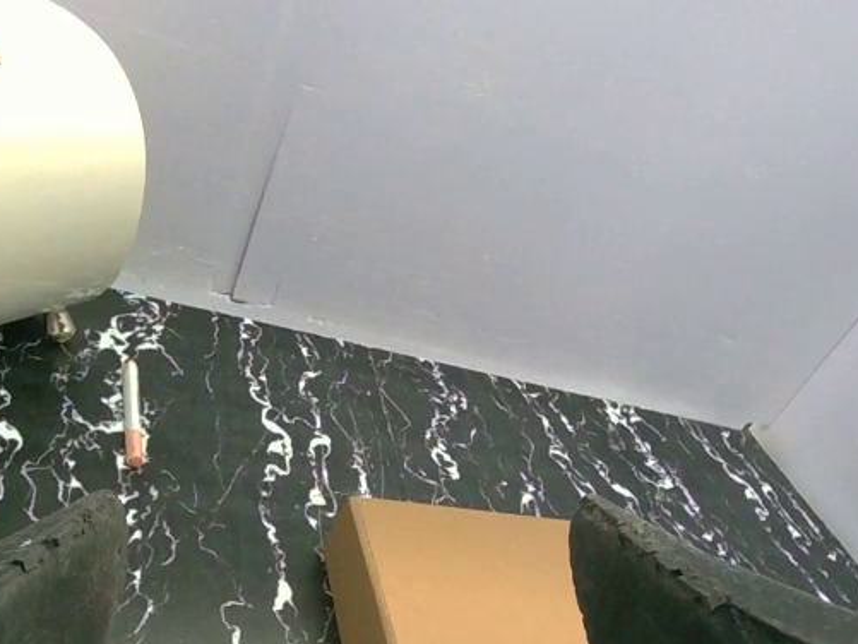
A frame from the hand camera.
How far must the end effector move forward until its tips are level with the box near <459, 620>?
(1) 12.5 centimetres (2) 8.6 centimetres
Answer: (1) 12.5 centimetres
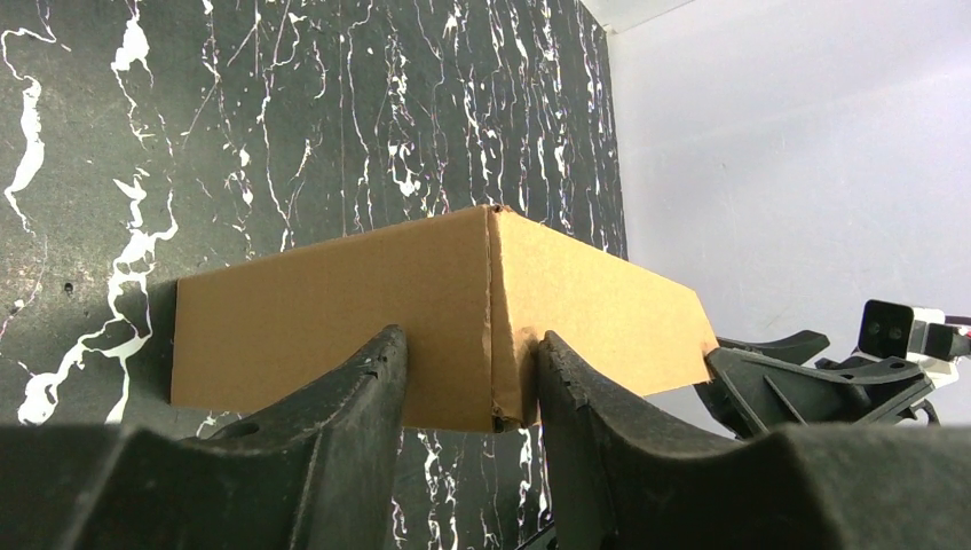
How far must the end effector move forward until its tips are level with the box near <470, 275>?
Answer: 0.7 centimetres
